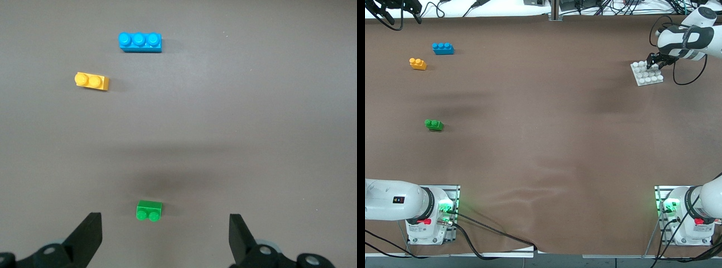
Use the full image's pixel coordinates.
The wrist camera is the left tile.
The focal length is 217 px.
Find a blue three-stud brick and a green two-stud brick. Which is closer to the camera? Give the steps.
Blue three-stud brick: at (140, 41), depth ≈ 46.9 cm
Green two-stud brick: at (149, 210), depth ≈ 56.0 cm
Depths: 46.9 < 56.0
Answer: blue three-stud brick
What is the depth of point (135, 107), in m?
0.547
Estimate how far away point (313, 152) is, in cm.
57.5
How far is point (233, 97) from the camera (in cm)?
54.7
